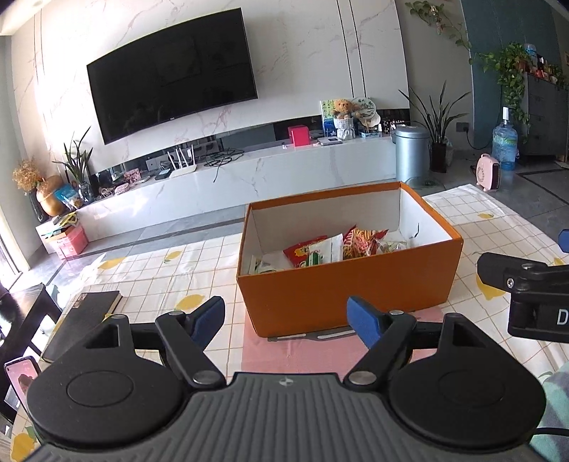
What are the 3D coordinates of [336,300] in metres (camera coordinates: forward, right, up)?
(0.322, 0.063, -0.079)

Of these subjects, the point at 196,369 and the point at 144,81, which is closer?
the point at 196,369

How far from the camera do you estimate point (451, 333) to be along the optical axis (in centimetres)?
7.4

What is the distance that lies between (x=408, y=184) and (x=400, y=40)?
1166mm

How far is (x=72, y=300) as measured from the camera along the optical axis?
0.479 metres

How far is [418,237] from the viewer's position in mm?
427

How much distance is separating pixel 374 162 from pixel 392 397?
1887 mm

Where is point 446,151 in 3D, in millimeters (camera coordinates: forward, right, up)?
(1744, 1269, 680)

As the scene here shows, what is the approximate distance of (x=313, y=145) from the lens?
1.716 m

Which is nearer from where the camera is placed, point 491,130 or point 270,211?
point 270,211

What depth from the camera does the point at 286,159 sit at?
1691 millimetres

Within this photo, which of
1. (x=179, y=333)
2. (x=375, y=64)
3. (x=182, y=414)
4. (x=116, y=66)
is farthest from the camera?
(x=375, y=64)

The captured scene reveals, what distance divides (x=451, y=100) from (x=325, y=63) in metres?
1.166

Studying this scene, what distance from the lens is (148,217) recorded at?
5.796 ft

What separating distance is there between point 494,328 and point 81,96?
2519 millimetres

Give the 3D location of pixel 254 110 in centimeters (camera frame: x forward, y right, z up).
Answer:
(172.5, -22.7, 90.1)

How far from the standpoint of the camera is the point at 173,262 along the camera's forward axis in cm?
56.8

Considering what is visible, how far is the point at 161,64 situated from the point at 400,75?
175.5 centimetres

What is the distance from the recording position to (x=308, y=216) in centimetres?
49.3

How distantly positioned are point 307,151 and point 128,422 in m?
1.756

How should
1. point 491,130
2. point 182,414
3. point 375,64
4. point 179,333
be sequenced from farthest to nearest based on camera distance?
point 491,130, point 375,64, point 179,333, point 182,414

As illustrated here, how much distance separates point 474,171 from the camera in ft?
5.635

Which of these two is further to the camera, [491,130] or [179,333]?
[491,130]
